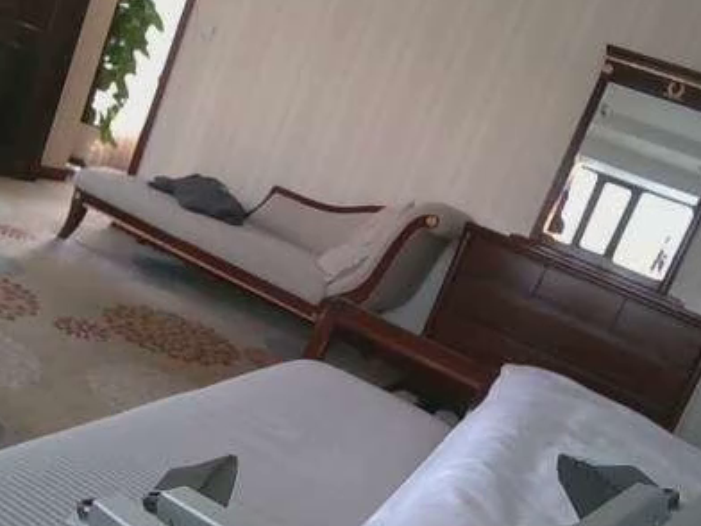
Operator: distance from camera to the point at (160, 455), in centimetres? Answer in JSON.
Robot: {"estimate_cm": 97}
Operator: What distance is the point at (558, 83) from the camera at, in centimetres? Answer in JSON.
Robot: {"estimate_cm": 351}
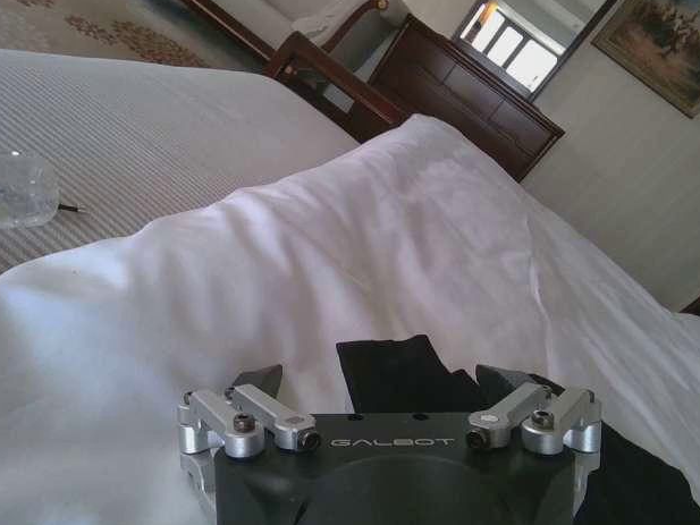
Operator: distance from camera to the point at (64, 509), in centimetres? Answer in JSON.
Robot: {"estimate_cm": 13}
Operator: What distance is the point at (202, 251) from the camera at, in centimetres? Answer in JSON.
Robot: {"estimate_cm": 25}
